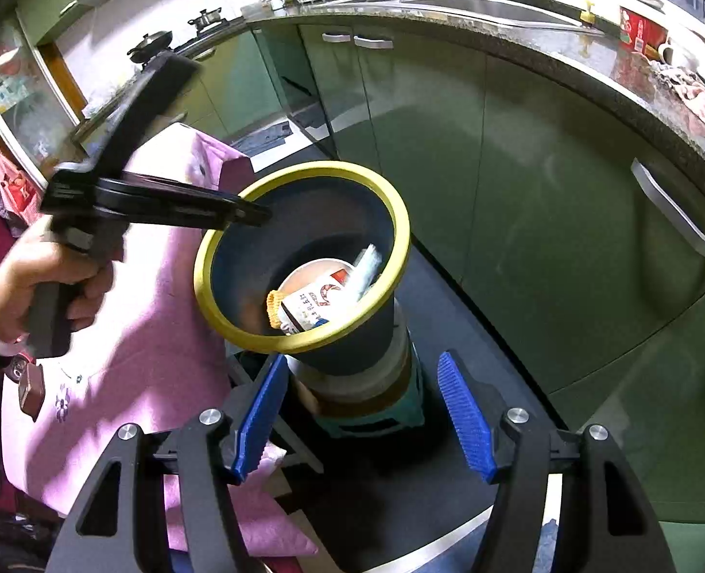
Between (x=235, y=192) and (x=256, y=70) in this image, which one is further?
(x=256, y=70)

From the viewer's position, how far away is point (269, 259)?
410 mm

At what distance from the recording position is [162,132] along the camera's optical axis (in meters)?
0.395

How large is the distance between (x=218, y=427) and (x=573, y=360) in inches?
24.87

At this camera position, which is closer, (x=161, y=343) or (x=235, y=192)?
(x=161, y=343)

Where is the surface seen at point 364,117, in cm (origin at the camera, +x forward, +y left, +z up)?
(76.1, -3.2, 48.6)

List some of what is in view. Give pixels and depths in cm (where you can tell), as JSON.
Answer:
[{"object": "long white sachet", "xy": [369, 265]}, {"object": "pink cloth", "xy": [144, 353], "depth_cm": 20.0}, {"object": "red-and-white carton", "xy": [314, 304], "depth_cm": 37.9}]

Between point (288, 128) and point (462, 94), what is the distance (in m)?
1.619

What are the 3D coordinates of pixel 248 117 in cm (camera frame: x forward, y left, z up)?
(164.0, 68.2, 109.8)

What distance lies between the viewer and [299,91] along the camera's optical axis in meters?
1.154

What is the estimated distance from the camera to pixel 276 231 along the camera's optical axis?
0.392m

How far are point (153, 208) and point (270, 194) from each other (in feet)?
0.773

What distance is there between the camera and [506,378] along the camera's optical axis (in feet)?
2.468

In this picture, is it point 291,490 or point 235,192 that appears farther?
point 291,490

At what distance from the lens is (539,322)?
1.755 feet

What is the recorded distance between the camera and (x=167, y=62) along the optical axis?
105 mm

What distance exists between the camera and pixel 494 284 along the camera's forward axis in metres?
0.646

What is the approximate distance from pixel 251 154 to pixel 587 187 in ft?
5.813
